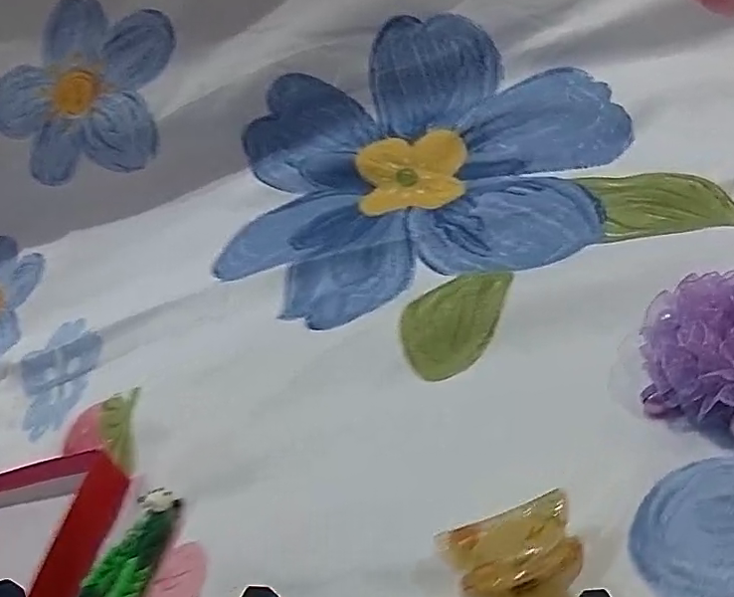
<question>Guess how far point [221, 568] is from the lens.
(A) 111.6 cm (B) 51.0 cm (C) 23.3 cm (D) 10.6 cm</question>
<answer>C</answer>
<question>Guess how far point [48, 575] is from the lens.
(A) 53.3 cm (B) 25.1 cm</question>
<answer>B</answer>
<question>Which lies at the greater depth: point [732, 537] or point [117, 474]?
(A) point [732, 537] (B) point [117, 474]</question>
<answer>B</answer>
<question>How far away does point [347, 289] sit from the point where this was shot?
(A) 69.8 cm (B) 34.3 cm</question>
<answer>B</answer>
